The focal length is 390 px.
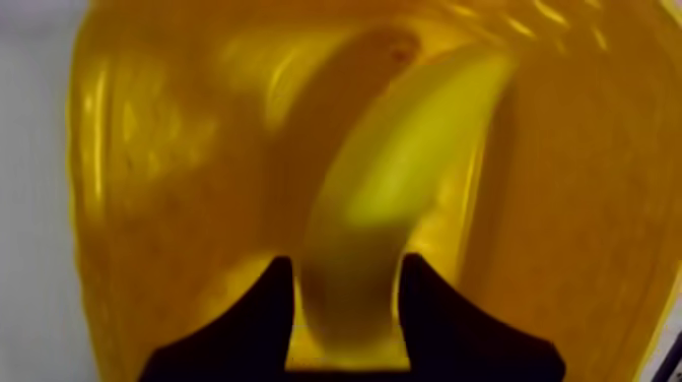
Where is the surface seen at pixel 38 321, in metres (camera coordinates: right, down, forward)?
(-0.236, 0.099, 0.227)

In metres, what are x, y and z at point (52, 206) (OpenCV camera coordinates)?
(-0.194, 0.008, 0.212)

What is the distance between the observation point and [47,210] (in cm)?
21.3

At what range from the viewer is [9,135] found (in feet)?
0.67

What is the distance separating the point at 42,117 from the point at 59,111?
0.064 ft

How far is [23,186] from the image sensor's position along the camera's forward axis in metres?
0.21

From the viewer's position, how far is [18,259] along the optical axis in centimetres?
22.1

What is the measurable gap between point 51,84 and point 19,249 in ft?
0.42

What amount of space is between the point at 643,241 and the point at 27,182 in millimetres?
426

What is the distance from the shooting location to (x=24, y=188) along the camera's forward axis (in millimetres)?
211

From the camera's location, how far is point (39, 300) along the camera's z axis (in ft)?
0.74

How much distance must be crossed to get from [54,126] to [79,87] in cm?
3.3

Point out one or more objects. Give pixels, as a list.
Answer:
- yellow basket [151, 183]
- banana [397, 193]

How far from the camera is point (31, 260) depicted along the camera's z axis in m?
0.22

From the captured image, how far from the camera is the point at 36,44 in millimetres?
188
